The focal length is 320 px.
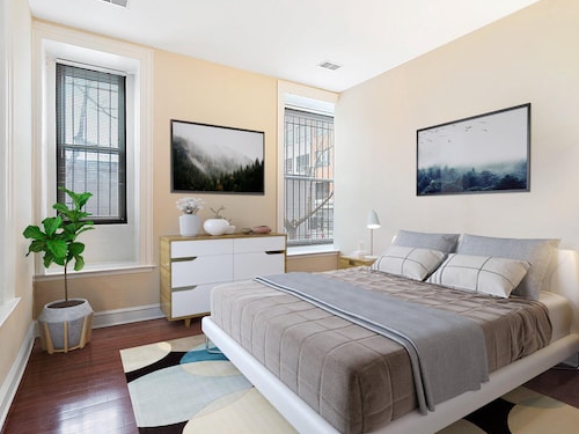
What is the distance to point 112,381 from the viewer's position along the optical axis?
7.31 ft

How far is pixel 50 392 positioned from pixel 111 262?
176 cm

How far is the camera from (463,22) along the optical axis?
10.3ft

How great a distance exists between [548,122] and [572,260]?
3.77 ft

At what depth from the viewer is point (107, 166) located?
362 centimetres

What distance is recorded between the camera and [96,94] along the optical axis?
356 cm

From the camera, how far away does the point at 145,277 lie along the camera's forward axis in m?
3.51

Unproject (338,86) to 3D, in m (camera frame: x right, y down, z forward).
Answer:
(0.69, -1.88, 4.68)

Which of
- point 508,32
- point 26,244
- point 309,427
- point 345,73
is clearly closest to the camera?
point 309,427

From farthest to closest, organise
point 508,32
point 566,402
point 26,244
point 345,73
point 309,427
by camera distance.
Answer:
point 345,73 > point 508,32 > point 26,244 > point 566,402 > point 309,427

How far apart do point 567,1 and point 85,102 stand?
4606mm

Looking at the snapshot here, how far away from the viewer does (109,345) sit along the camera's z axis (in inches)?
110

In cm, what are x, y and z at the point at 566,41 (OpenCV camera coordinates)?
(221, -141, 273)

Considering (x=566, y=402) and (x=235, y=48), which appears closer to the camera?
(x=566, y=402)

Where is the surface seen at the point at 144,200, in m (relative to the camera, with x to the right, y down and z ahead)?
(-1.63, -0.18, 3.51)

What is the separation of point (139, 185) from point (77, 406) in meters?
2.22

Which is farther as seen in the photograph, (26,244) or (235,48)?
(235,48)

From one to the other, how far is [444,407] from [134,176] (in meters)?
3.49

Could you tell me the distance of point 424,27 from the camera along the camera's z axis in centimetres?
320

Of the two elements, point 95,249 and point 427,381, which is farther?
point 95,249

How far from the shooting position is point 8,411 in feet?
6.03

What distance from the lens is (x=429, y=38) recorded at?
3.42 m

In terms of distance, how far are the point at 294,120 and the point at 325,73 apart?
3.27 ft
